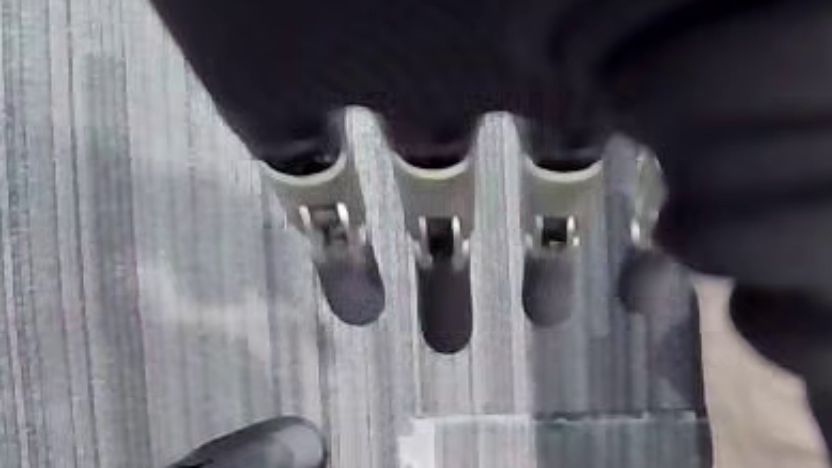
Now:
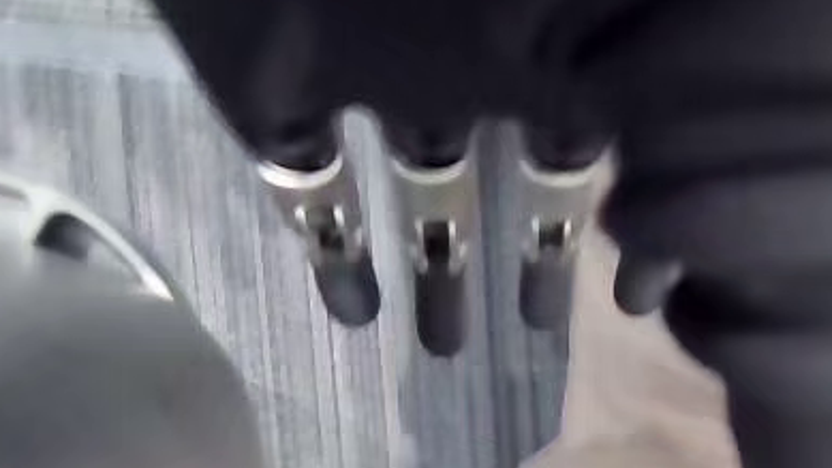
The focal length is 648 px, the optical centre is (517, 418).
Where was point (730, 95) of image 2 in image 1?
on the gripper
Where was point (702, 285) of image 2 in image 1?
on the gripper
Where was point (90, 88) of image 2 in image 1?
hidden
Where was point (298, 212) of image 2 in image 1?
on the gripper
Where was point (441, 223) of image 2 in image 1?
on the gripper
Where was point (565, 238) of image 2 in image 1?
on the gripper
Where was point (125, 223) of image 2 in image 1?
hidden
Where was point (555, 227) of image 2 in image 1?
on the gripper
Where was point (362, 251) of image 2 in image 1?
on the gripper
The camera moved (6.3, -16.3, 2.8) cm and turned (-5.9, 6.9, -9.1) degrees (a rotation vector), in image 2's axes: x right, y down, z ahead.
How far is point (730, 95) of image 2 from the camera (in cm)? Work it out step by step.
Match in image 1: it moves with the camera, so can't triangulate
Depth ≈ 5.4 cm
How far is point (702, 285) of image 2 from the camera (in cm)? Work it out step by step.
Match in image 1: it moves with the camera, so can't triangulate
Depth ≈ 6.8 cm
